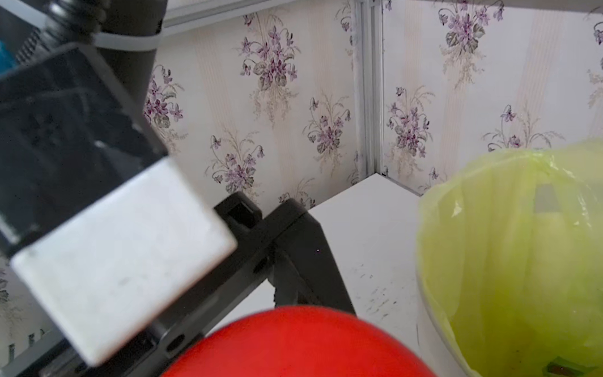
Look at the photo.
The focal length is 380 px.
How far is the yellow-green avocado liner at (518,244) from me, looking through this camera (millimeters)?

About 333 millimeters.

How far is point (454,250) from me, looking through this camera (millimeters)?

About 277 millimeters.

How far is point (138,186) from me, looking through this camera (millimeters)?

About 62 millimeters.

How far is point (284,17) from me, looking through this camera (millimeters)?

About 696 millimeters.

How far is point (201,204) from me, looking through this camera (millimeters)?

About 65 millimeters.

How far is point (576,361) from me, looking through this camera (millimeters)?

About 343 millimeters.

